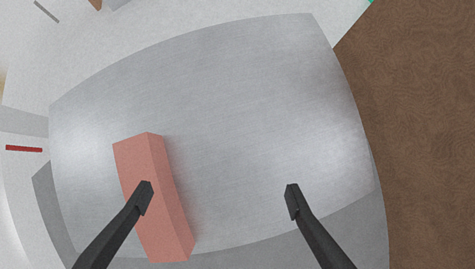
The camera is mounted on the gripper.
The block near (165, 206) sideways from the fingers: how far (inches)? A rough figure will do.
Maybe 3 inches left.

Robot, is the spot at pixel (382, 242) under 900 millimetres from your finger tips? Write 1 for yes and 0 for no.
1

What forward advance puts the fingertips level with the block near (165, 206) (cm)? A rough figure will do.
4 centimetres ahead.

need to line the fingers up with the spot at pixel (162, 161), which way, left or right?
For the spot at pixel (162, 161), it's left.

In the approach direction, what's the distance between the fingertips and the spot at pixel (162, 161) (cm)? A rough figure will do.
The spot at pixel (162, 161): 10 centimetres.

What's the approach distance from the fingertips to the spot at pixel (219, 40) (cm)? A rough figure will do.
About 22 centimetres along the axis.

